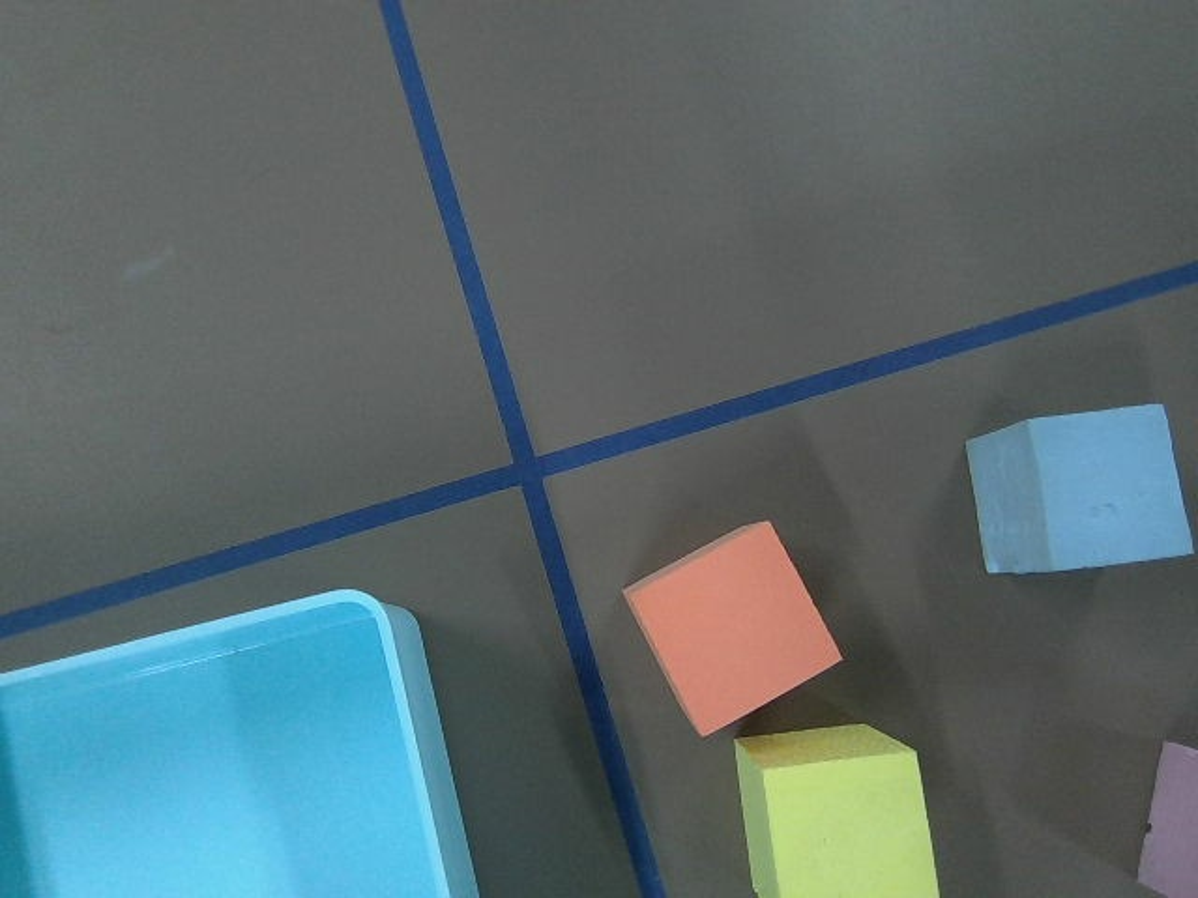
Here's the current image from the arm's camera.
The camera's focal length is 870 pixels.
Question: With the camera turning leftward, would whatever is at the centre of the current view leave the shot later or earlier than the yellow cube at pixel x=830, y=796?
Answer: later

Question: If the robot kept only the left half of the image, would the yellow cube at pixel x=830, y=796 still be visible?
Answer: no

